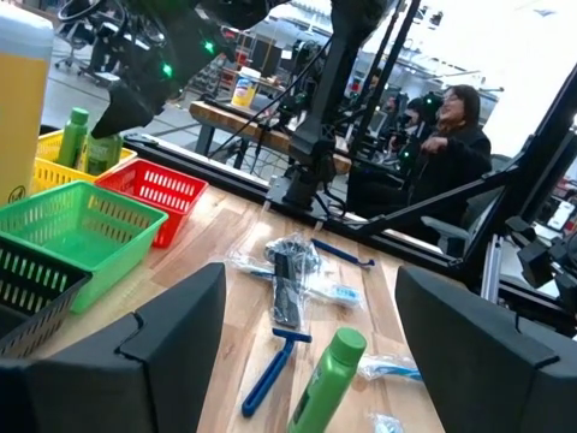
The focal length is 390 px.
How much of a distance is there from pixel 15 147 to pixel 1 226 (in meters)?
0.071

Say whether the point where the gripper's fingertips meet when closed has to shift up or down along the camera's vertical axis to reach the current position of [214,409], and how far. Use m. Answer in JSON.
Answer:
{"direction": "down", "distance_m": 0.117}

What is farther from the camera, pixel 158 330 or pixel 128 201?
pixel 128 201

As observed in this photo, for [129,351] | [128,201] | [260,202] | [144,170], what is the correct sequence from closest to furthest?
[129,351]
[128,201]
[144,170]
[260,202]

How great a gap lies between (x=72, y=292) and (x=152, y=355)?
26.5 cm

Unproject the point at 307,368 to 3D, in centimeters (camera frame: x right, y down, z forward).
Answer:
(1.6, 13.4, 34.1)

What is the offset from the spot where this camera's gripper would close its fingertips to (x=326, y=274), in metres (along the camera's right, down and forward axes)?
(0.042, 0.056, 0.400)

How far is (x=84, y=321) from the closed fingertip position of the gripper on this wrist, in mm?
265

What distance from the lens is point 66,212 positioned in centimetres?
42.4

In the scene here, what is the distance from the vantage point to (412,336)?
98mm

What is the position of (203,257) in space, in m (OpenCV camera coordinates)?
(-0.098, 0.048, 0.446)

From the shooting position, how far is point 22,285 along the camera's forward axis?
1.011ft

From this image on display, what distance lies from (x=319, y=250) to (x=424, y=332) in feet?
1.624

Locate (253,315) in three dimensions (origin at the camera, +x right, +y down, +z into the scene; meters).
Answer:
(-0.035, 0.098, 0.382)

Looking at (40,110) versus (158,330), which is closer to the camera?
(158,330)

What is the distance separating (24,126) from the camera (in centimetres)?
34.0

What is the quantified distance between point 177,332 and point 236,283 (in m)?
0.358

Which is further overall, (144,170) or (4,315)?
(144,170)

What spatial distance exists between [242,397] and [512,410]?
261 millimetres

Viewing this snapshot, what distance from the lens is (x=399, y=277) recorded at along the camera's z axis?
4.14 inches

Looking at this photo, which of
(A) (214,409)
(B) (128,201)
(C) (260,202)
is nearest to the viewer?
(A) (214,409)

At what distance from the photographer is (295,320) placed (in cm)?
39.6

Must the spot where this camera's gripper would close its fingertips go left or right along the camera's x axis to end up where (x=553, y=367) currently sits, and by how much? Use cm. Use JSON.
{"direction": "right", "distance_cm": 3.2}

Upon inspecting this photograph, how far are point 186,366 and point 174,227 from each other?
0.395 m

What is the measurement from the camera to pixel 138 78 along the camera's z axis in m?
0.438

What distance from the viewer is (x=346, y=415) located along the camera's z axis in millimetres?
309

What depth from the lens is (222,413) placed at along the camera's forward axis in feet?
0.896
